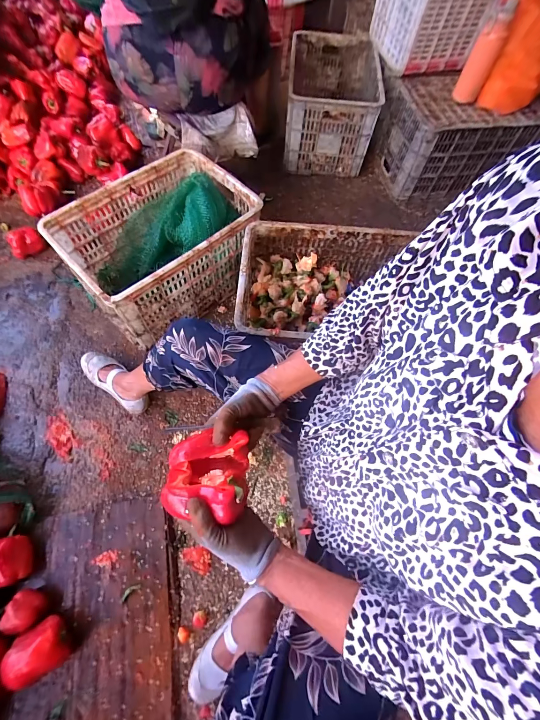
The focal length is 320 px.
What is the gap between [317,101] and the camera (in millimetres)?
1155

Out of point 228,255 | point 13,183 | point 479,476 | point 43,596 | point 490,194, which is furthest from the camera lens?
point 13,183

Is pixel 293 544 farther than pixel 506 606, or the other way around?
pixel 293 544

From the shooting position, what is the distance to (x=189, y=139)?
3.301ft

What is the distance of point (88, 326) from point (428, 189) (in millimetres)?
1380

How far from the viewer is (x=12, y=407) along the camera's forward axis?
873mm

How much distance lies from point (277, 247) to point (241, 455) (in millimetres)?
661

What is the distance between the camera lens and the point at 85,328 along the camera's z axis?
3.349 feet

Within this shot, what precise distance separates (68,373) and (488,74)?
5.480 feet

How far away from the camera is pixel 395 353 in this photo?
31.9cm

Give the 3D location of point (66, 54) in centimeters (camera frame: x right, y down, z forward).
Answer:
(-90.1, -135.5, 140.0)

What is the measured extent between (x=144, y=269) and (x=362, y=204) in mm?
927

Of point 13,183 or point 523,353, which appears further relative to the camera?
point 13,183

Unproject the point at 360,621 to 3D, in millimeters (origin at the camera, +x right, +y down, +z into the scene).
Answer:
(95, 274, 331)

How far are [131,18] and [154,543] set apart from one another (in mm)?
1267

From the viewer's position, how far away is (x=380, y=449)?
0.976 feet

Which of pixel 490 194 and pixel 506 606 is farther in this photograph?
pixel 490 194

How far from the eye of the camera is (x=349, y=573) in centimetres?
42.9

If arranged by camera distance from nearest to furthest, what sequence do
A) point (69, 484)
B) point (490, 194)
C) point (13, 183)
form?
point (490, 194)
point (69, 484)
point (13, 183)

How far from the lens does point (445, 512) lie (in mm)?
227

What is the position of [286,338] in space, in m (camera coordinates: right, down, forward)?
(0.036, -0.049, 0.709)

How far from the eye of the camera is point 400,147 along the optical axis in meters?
1.234

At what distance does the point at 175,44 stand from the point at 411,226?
1.006 metres
